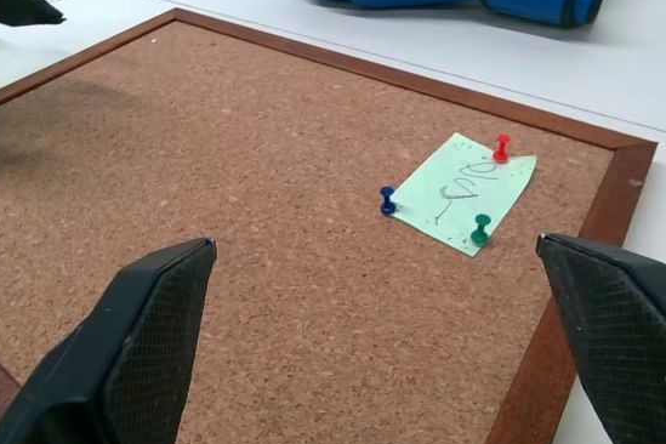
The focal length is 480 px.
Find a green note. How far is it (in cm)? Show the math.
Location: (464, 194)
Opposite edges: (422, 163), (508, 210)
Size in the image = sqrt((508 - 422)^2 + (210 - 163)^2) = 98 px
Actual size: about 5.1 cm
Distance from the camera = focal length * actual size / size in the image = 480 * 5.1 / 98 = 25.0 cm
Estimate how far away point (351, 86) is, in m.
0.321
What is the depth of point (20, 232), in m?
0.232
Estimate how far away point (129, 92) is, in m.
0.326
